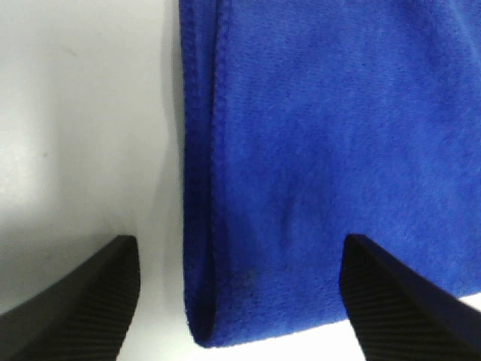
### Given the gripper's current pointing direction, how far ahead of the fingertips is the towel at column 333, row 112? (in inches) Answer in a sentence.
Only counting the approach direction, the towel at column 333, row 112 is forward of the fingertip plane by 1.6 inches.

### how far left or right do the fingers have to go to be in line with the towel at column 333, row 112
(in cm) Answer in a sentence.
Measured left/right from the fingertips, the towel at column 333, row 112 sits 3.7 centimetres to the right.

